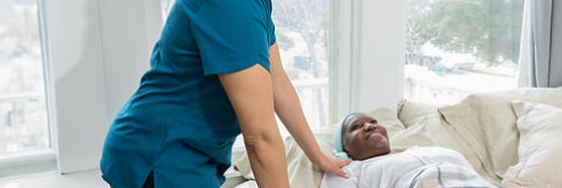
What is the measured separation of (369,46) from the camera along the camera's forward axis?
227cm

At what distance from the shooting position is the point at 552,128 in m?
2.06

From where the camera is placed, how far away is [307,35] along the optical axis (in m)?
2.26

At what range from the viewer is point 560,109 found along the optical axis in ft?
7.04

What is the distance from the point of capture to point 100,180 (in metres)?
1.91

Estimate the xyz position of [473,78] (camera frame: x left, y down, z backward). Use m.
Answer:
(-0.95, -0.08, -2.64)

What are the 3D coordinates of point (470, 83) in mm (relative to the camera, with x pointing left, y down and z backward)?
(-936, -51, -2640)

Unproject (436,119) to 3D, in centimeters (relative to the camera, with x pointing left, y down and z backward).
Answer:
(-64, 10, -219)

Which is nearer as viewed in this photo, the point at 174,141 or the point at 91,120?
the point at 174,141

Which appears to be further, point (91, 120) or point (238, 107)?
point (91, 120)

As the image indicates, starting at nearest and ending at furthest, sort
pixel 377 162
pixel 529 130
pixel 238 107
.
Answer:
pixel 238 107 → pixel 377 162 → pixel 529 130

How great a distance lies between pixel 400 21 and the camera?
2.29 m

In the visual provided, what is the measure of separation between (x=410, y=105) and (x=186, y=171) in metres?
1.37

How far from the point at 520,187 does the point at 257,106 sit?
141 centimetres

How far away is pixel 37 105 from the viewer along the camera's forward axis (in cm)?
198

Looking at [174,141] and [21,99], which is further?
[21,99]

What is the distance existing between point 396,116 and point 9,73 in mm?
1556

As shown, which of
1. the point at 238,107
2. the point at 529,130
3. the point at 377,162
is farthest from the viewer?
the point at 529,130

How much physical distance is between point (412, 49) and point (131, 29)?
130 cm

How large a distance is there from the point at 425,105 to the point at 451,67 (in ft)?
1.38

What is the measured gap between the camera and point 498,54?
2.63m

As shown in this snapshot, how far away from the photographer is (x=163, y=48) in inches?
45.3

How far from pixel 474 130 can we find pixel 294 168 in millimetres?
874
